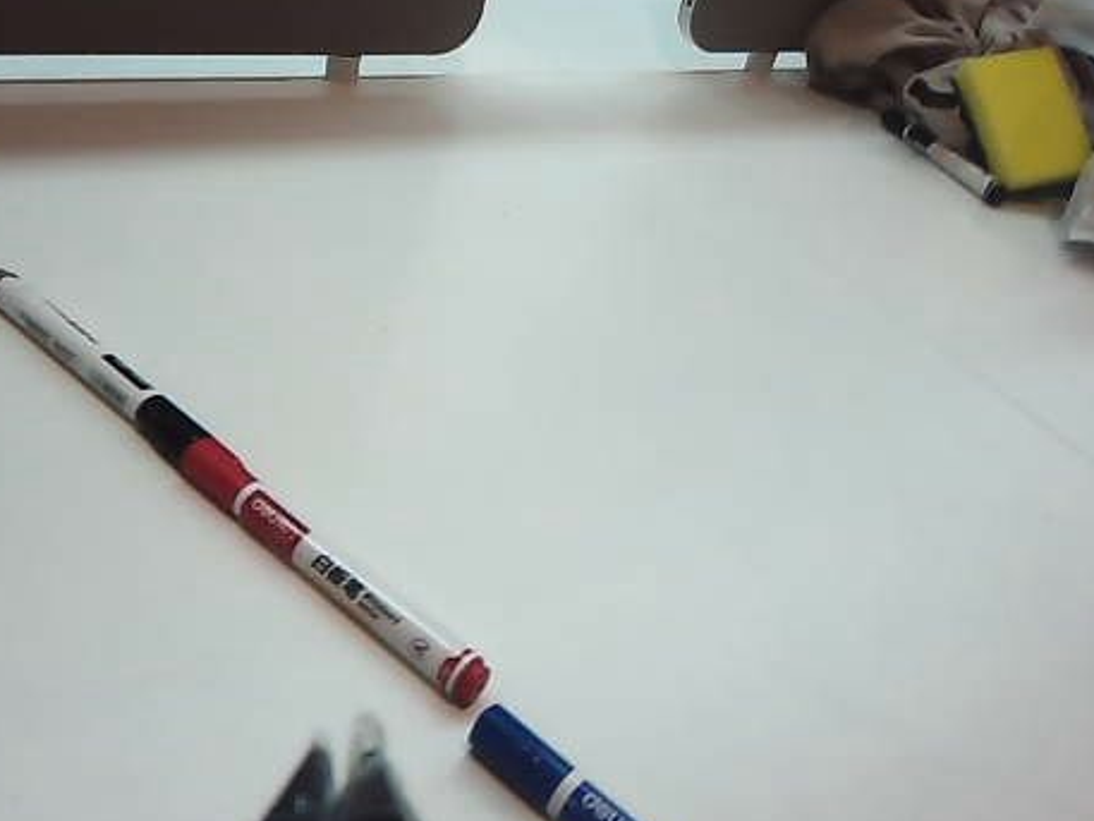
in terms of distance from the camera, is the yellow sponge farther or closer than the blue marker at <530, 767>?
Farther
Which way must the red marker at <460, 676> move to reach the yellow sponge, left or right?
Right
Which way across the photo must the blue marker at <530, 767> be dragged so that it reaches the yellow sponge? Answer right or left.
Right
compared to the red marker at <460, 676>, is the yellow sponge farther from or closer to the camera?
Farther
